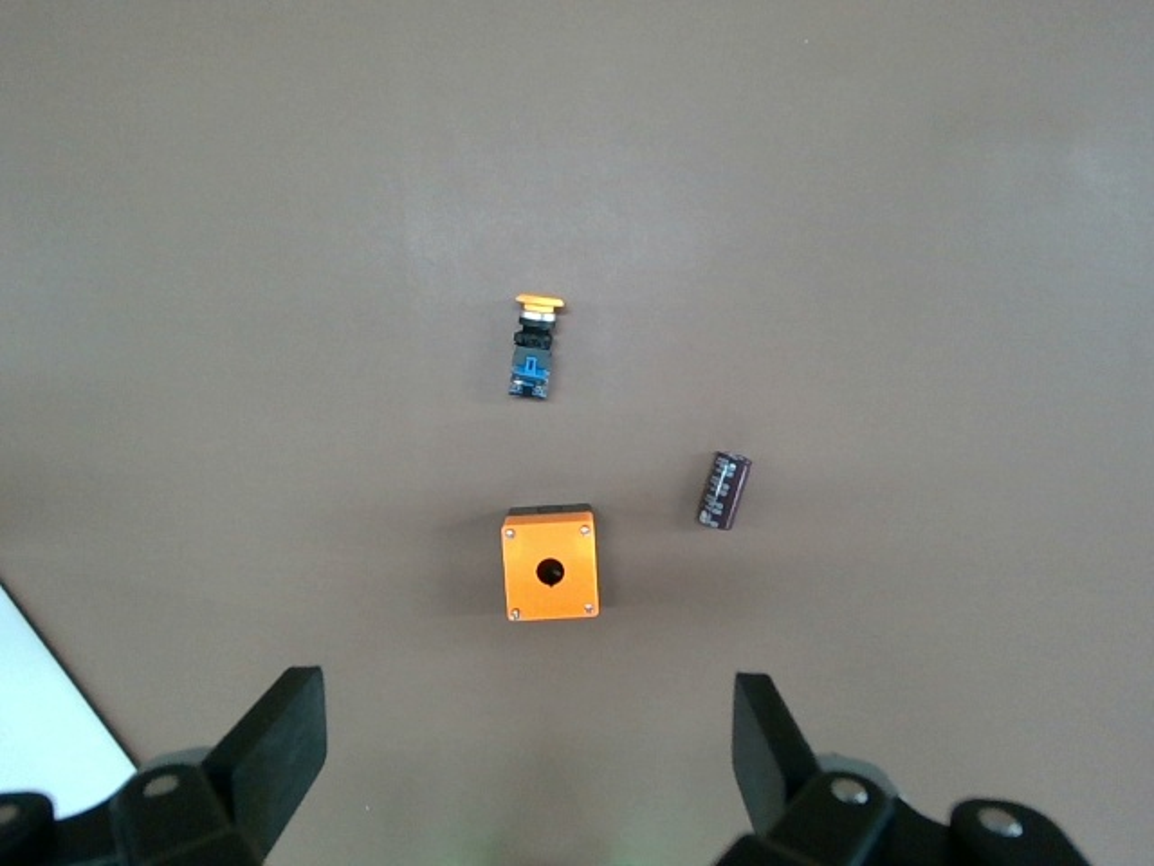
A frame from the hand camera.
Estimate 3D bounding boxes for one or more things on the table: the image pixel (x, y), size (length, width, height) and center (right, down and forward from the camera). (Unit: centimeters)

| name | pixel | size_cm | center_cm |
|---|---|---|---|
| orange square box | [549, 552] | [8.4, 7.2, 6.2] | [-2.1, 10.1, 57.7] |
| black cylindrical capacitor | [723, 489] | [6.2, 2.8, 2.7] | [12.2, 4.7, 58.8] |

